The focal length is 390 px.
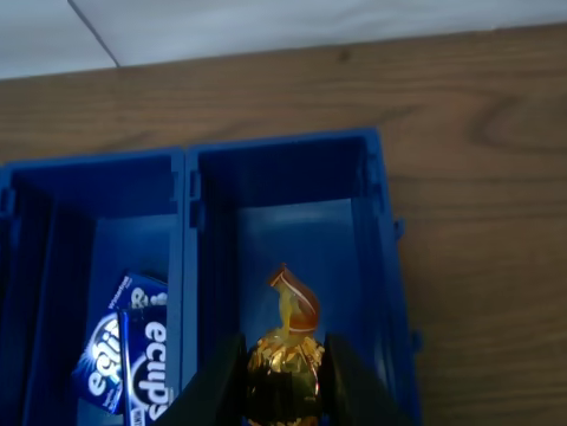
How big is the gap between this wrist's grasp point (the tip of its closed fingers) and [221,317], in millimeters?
116

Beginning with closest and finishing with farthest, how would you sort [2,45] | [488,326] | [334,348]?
[334,348] → [488,326] → [2,45]

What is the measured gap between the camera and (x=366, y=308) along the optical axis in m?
0.230

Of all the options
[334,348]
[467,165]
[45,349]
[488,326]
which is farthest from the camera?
[467,165]

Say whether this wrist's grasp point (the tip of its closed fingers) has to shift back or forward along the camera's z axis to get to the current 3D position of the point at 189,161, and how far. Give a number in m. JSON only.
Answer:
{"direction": "forward", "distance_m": 0.100}

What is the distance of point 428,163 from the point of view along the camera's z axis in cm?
27.5

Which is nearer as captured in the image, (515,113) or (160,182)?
(160,182)

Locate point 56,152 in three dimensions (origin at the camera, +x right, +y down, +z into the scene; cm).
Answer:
(-17.8, -4.8, 30.6)

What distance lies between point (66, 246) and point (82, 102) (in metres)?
0.141

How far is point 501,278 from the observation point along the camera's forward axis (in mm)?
244

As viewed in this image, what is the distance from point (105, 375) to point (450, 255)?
8.73 inches

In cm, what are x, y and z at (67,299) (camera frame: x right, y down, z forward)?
(-13.1, 5.3, 23.6)

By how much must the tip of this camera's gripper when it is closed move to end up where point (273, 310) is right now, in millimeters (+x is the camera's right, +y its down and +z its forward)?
(-9, 31, 148)

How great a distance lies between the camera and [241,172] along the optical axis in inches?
8.75

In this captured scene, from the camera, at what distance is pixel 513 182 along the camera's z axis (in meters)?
0.265

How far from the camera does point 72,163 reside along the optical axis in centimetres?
20.5

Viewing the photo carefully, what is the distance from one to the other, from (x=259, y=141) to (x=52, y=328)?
15.7cm

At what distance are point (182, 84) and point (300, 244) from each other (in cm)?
16.8

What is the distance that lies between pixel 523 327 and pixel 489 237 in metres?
0.059

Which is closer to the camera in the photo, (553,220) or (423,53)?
(553,220)

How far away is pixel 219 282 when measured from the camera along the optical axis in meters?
0.210

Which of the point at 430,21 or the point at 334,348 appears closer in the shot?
the point at 334,348

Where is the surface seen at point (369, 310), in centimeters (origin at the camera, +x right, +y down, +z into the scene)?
(4.9, 5.6, 22.1)

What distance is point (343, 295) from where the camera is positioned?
0.807 feet

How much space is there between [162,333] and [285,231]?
0.328 feet

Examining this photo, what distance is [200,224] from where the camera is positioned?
19.2 centimetres

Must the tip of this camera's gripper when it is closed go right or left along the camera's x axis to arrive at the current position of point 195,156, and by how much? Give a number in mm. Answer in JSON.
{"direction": "left", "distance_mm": 48}
